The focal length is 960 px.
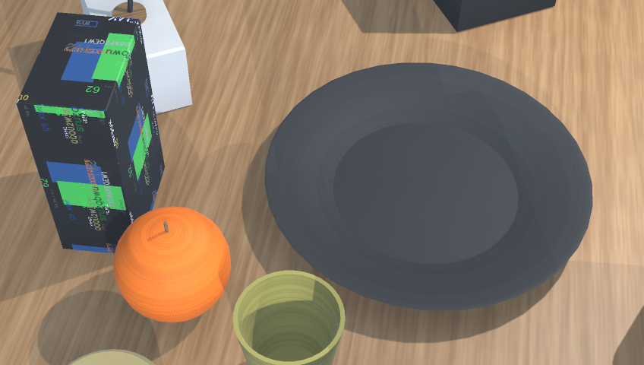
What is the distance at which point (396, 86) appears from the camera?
849 mm

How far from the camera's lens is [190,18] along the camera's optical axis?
0.930 meters

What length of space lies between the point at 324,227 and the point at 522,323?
16.7 centimetres

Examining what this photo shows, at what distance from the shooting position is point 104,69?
25.49 inches

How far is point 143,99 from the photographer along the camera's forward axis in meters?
0.713

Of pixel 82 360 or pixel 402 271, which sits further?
pixel 402 271

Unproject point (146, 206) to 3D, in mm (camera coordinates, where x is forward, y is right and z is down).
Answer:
(752, -138, 19)

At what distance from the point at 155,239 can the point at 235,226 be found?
0.115 meters

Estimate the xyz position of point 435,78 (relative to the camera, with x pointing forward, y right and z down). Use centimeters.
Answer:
(85.2, 10.1, -9.2)

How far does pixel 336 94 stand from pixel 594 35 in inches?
10.68

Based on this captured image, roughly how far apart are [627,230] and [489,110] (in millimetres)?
157

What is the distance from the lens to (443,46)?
908 millimetres

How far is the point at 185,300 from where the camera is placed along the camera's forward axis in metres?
0.660

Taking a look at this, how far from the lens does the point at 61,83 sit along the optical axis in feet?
2.094

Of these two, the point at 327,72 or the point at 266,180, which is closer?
the point at 266,180

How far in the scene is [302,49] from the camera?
2.964 ft

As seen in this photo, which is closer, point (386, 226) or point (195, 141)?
point (386, 226)
